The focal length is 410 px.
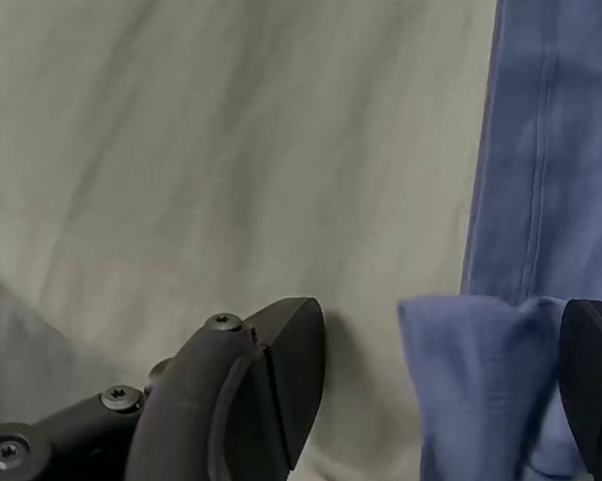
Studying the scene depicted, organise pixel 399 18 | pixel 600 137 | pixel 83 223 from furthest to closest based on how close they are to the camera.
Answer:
1. pixel 83 223
2. pixel 399 18
3. pixel 600 137

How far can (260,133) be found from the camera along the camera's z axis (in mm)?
133

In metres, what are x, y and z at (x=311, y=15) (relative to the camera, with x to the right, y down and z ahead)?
(0.000, -0.080, 0.136)

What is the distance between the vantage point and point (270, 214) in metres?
0.13

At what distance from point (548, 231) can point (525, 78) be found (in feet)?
0.17

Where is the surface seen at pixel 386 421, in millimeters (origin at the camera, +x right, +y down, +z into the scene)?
(21, 54, 116)

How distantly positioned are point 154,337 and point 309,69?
10.2cm

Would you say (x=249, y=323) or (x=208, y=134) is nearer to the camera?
(x=249, y=323)

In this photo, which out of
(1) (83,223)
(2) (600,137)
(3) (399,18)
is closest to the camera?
(2) (600,137)

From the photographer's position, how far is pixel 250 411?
0.09 metres

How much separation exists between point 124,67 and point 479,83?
0.457ft

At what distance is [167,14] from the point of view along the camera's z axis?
6.07 inches

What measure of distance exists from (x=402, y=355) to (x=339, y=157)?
6.2 centimetres

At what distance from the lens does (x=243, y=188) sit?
13.2 centimetres

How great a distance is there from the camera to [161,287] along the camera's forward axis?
135 mm

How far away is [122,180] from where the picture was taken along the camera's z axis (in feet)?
0.48

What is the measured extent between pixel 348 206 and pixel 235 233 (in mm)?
36

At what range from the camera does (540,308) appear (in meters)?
0.10

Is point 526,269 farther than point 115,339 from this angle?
No

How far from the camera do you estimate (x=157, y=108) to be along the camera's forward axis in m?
0.15

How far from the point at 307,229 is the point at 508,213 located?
59 millimetres

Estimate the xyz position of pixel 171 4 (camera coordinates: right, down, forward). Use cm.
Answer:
(-6.2, -9.3, 15.5)

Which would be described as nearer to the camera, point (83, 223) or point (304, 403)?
point (304, 403)
